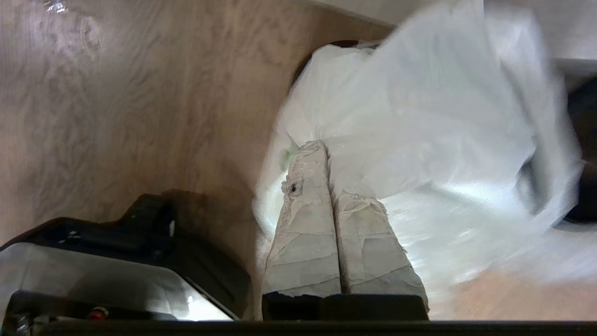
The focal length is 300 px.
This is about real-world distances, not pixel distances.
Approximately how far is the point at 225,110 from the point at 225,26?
0.162 m

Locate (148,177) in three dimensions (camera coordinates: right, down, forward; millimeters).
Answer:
(-341, 17, 681)

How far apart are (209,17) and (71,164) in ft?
1.470

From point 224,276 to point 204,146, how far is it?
276mm

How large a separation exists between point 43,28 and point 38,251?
0.432 m

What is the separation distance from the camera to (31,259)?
0.452m

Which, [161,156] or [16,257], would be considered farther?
[161,156]

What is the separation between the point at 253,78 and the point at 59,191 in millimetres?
523

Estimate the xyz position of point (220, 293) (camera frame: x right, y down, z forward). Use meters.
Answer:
(-0.136, 0.216, 0.523)

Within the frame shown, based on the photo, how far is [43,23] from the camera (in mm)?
577

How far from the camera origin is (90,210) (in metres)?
0.707

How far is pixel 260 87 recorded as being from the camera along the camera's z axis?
619 mm

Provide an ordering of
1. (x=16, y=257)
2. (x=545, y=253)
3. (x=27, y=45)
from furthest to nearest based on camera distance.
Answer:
1. (x=545, y=253)
2. (x=27, y=45)
3. (x=16, y=257)

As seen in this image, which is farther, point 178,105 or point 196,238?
point 196,238

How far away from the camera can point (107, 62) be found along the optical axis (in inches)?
23.67

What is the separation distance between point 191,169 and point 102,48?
0.294m

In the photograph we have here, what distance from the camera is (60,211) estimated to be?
0.705 m

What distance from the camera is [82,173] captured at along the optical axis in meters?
0.677

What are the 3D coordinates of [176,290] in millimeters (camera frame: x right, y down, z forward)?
(-194, 191, 475)

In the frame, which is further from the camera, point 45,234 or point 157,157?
point 157,157

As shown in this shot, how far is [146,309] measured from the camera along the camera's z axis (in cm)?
48.8

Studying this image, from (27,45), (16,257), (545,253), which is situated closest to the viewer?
(16,257)

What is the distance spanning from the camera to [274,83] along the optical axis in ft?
2.023
